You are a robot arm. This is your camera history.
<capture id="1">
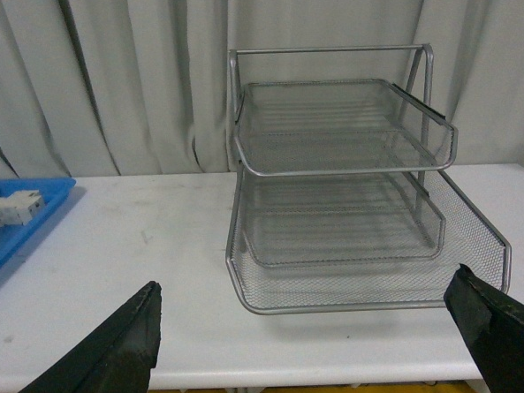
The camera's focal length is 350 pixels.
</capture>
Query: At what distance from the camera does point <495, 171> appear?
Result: 30.0 inches
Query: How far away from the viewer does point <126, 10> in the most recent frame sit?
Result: 23.7 inches
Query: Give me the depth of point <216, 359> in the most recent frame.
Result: 15.0 inches
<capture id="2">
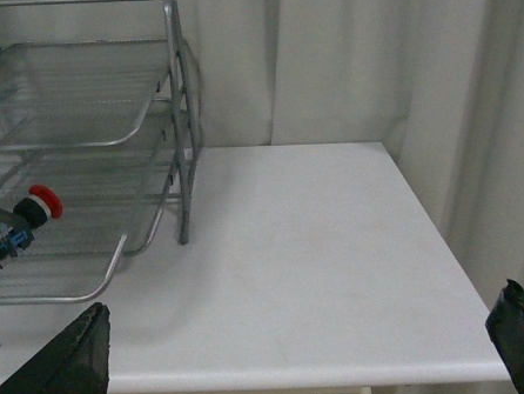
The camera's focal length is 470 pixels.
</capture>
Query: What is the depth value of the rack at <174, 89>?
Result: 22.0 inches
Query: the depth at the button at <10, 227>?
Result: 15.3 inches
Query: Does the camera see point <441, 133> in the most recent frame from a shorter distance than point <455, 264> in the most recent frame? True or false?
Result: false
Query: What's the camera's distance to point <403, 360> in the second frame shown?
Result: 16.6 inches
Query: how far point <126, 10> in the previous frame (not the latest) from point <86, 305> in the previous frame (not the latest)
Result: 19.0 inches
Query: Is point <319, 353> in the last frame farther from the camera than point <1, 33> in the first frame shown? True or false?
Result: false
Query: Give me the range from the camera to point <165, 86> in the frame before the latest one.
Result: 25.3 inches
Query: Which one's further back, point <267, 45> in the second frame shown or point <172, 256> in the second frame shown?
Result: point <267, 45> in the second frame shown
